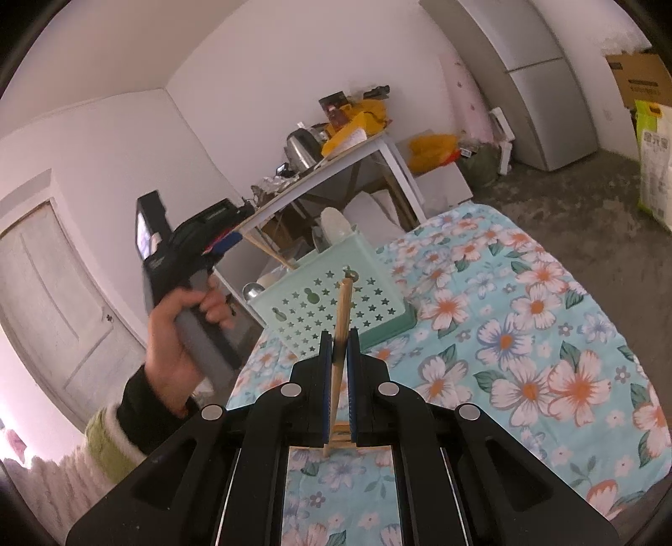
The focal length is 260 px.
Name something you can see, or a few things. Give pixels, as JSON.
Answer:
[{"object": "pale wooden chopstick", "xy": [342, 308]}]

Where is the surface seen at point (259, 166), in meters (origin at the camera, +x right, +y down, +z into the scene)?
(-0.802, -1.048, 2.224)

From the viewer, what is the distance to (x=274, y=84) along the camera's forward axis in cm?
175.6

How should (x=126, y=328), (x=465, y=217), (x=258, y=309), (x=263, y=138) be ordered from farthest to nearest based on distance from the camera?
(x=263, y=138), (x=126, y=328), (x=465, y=217), (x=258, y=309)

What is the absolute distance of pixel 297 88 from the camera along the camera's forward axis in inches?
68.93

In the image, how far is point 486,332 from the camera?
0.242 metres

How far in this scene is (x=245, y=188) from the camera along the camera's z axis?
2.390 meters

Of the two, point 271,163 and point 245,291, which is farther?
point 271,163

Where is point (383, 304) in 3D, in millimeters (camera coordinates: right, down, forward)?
(50, 35, 315)

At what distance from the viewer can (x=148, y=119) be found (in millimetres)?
1608

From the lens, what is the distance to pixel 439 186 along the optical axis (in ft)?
5.084

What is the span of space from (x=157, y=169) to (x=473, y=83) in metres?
2.706

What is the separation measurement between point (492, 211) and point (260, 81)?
2333mm

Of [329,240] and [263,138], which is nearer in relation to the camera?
[329,240]

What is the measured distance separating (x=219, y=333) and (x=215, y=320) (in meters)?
0.013

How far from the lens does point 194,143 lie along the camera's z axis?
2.112m

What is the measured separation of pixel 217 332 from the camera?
0.217 m

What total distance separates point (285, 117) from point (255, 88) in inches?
17.39
